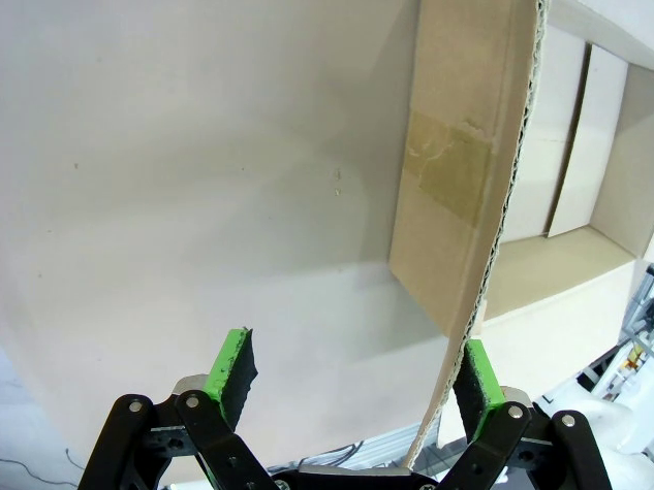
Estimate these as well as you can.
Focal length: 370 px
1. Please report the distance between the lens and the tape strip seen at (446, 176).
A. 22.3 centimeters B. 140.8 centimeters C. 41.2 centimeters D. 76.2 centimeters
A.
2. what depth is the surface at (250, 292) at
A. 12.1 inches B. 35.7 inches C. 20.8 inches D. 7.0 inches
A.
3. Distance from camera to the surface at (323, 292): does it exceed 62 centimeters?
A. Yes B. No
B.
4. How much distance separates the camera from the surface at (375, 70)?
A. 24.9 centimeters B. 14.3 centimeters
A.
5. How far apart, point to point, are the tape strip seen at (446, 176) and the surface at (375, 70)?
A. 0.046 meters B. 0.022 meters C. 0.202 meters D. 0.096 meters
D.
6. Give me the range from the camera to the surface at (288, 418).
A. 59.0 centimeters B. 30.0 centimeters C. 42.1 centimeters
C.
